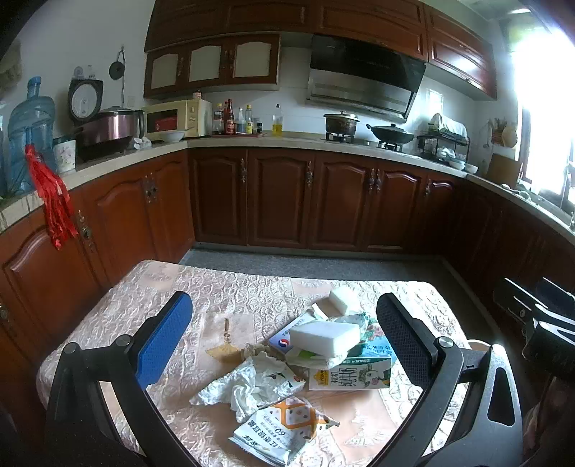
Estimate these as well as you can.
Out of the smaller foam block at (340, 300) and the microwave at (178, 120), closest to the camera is the smaller foam block.
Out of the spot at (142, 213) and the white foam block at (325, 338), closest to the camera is the white foam block at (325, 338).
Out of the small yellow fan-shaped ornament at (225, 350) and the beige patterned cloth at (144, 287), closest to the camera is the small yellow fan-shaped ornament.
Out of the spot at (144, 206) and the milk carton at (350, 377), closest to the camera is the milk carton at (350, 377).
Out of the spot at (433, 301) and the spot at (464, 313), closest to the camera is the spot at (433, 301).
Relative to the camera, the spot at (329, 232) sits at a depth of 147.6 centimetres.
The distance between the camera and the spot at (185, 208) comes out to 131.6 centimetres.
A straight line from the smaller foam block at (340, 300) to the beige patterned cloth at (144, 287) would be 44.1 centimetres long.
